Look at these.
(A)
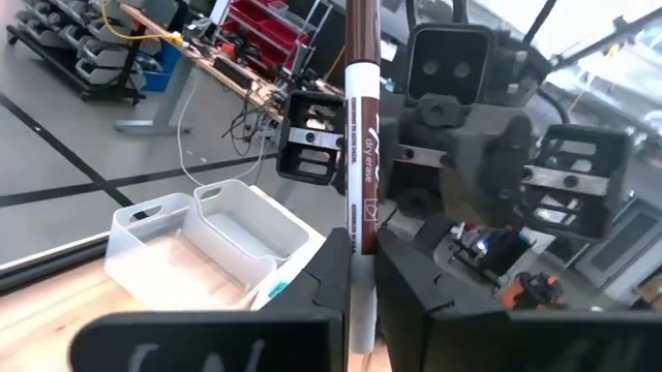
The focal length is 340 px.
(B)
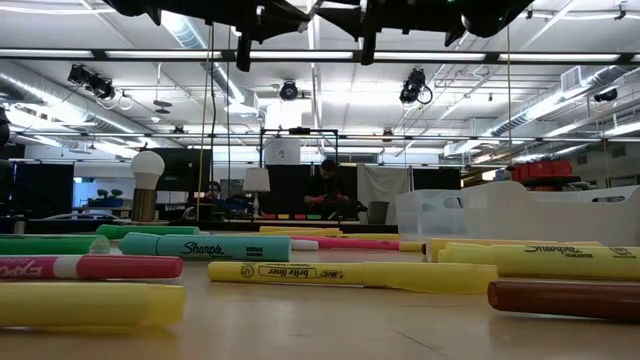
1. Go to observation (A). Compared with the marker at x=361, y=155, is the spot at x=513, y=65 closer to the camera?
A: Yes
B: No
B
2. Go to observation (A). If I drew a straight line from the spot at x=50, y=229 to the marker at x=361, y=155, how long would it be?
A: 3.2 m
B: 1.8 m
B
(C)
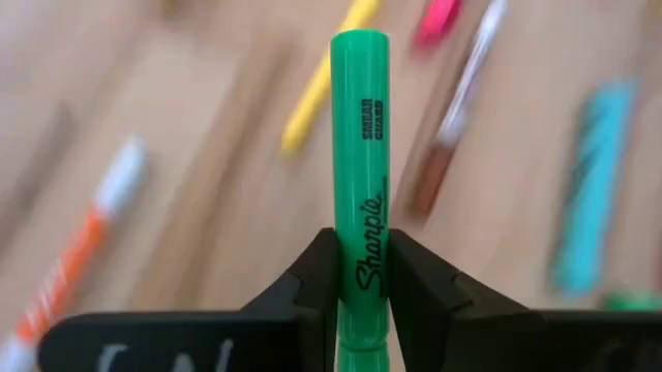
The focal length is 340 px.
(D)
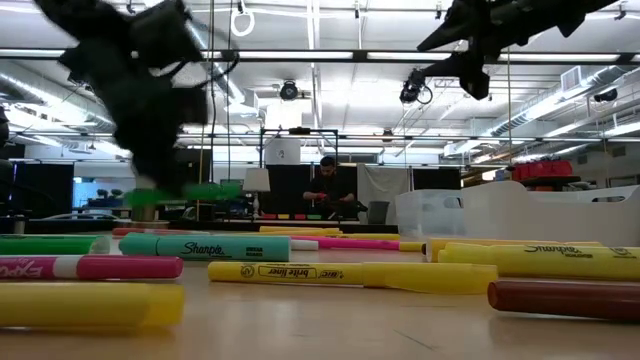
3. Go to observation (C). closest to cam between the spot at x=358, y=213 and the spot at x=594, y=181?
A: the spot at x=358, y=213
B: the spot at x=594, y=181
A
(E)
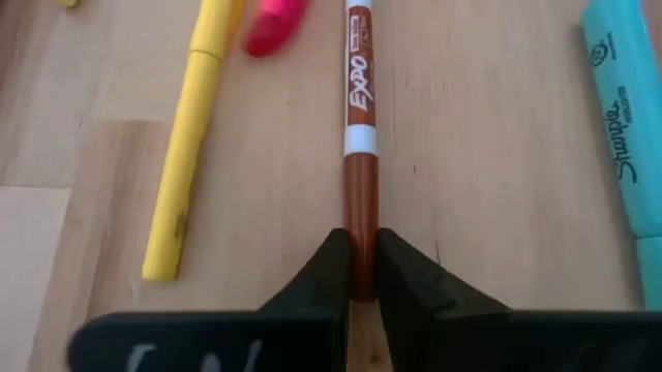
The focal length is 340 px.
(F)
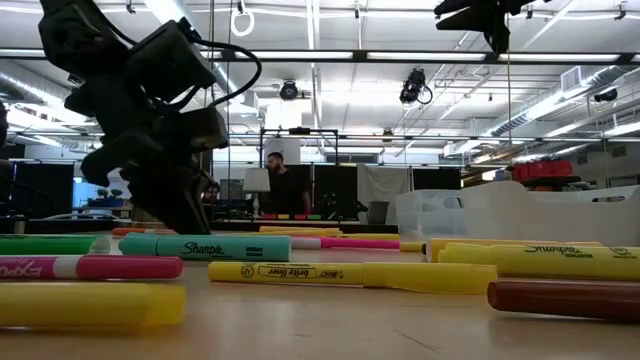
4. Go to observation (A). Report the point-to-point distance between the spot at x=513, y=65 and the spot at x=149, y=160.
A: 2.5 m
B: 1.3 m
A
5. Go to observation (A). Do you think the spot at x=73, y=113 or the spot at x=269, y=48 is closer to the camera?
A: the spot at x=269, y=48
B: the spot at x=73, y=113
B
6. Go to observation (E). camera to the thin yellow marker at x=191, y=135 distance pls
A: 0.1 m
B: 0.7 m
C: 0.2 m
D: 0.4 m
A
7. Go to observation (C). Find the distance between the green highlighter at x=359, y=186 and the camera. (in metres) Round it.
0.1 m.
